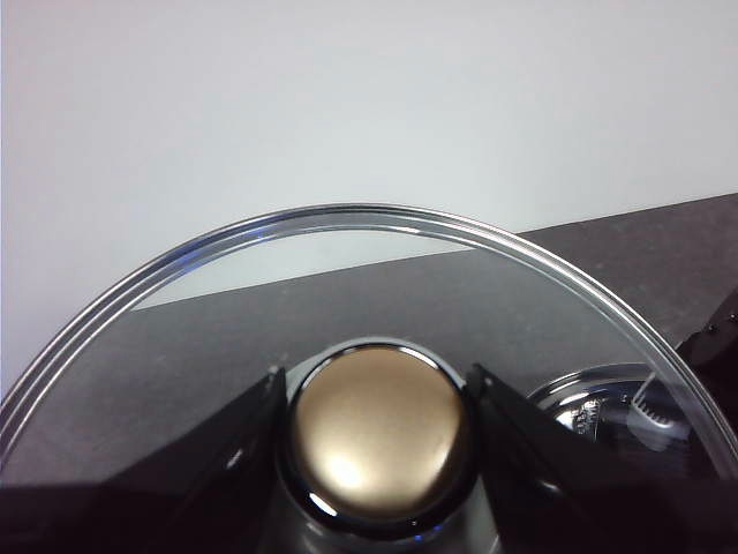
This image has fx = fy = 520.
Would pixel (692, 17) be farther from the viewpoint than pixel (465, 521)?
Yes

depth of pixel (593, 51)
(Unit: m) Tell me briefly.
Around 0.727 m.

Say how far pixel (692, 17) is from pixel (593, 51). (Unit: m) Tell me briefly.
It comes to 0.139 m.

Calculate the distance from pixel (167, 339) to pixel (230, 173). (Unit: m) Tell me briefly.
I get 0.270 m.

Estimate how far from the lens pixel (167, 339) is. (Unit: m) Tell me briefly.
It's 0.800 m away.

